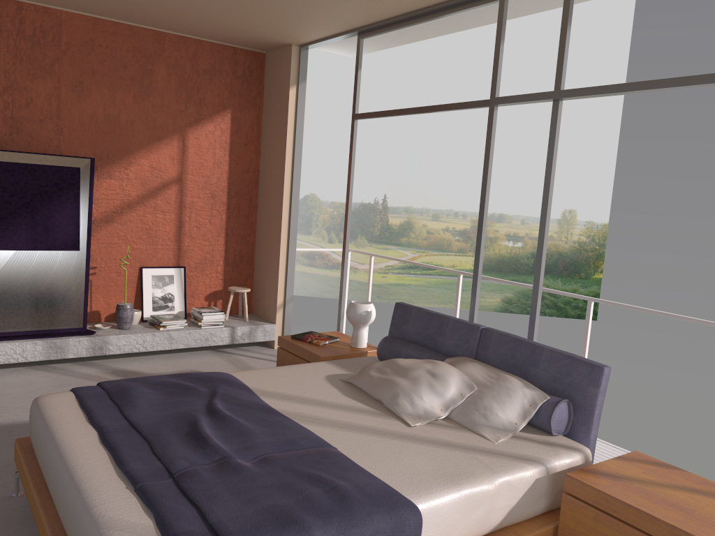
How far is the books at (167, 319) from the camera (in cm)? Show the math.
Endpoints: (149, 319), (186, 319)
True size ≈ 35.9 cm
Size in the image = 186 - 149 = 37 px
Focal length ≈ 620 px
Depth = focal length * true size / size in the image = 620 * 35.9 / 37 = 601.6 cm
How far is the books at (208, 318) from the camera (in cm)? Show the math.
Endpoints: (191, 315), (225, 315)
True size ≈ 35.0 cm
Size in the image = 225 - 191 = 34 px
Depth = focal length * true size / size in the image = 620 * 35.0 / 34 = 638.2 cm
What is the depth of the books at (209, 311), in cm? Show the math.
Endpoints: (190, 310), (224, 312)
True size ≈ 34.4 cm
Size in the image = sqrt((224 - 190)^2 + (312 - 310)^2) = 34 px
Depth = focal length * true size / size in the image = 620 * 34.4 / 34 = 627.3 cm
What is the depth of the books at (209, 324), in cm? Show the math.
Endpoints: (190, 321), (224, 325)
True size ≈ 34.3 cm
Size in the image = sqrt((224 - 190)^2 + (325 - 321)^2) = 34 px
Depth = focal length * true size / size in the image = 620 * 34.3 / 34 = 625.5 cm
